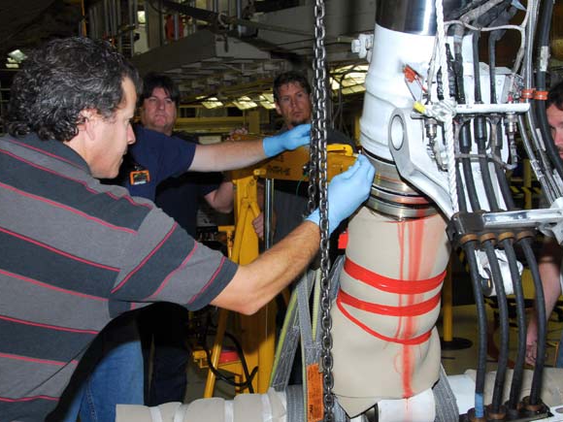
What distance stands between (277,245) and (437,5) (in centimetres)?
83

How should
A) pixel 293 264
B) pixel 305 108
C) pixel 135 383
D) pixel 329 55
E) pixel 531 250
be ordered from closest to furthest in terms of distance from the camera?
pixel 531 250 → pixel 293 264 → pixel 135 383 → pixel 305 108 → pixel 329 55

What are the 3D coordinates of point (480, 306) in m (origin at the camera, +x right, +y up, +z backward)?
(0.47, -0.23, -1.56)

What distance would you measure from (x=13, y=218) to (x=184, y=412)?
2.81ft

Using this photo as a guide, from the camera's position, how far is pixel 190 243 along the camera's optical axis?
1.78 metres

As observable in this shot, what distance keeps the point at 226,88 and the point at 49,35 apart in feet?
16.5

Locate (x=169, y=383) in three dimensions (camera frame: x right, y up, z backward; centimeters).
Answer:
(-66, -102, -387)

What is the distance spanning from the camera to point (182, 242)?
1.76 m

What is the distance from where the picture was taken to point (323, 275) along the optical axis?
1.76 metres

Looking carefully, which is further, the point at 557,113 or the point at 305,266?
the point at 557,113

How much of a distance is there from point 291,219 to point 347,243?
1640 mm

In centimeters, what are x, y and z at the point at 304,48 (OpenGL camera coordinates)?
(17, 122, -490)

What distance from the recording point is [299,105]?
4.00 meters

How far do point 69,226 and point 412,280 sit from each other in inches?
38.8

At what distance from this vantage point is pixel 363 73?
637 cm

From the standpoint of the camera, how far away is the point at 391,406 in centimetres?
205

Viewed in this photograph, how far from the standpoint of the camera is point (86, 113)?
1.86m

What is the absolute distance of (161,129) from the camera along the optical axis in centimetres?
391

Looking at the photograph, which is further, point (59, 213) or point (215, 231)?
point (215, 231)

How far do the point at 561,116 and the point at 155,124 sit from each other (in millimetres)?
2307

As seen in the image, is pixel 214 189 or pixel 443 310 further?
pixel 443 310

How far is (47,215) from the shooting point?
65.7 inches

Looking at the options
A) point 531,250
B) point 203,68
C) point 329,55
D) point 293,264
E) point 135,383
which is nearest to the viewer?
point 531,250
